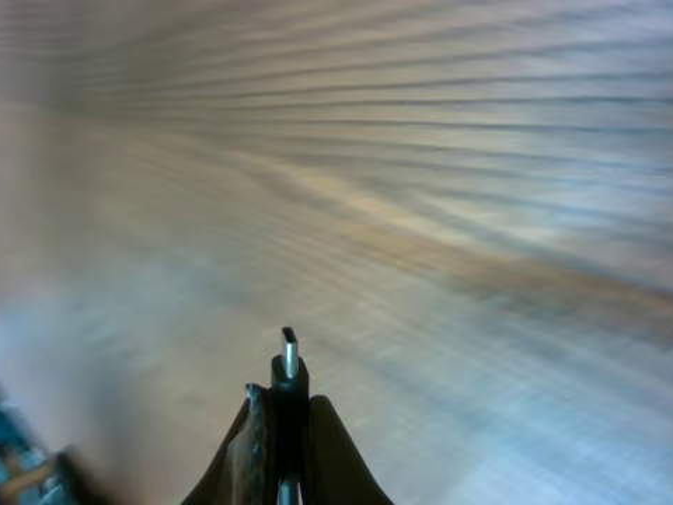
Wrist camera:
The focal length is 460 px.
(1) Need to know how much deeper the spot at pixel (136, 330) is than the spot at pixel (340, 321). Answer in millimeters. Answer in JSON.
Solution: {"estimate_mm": 117}
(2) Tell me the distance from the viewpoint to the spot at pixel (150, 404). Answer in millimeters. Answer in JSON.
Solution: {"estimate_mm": 327}
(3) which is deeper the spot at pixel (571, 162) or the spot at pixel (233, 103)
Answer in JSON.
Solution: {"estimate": "spot at pixel (233, 103)"}
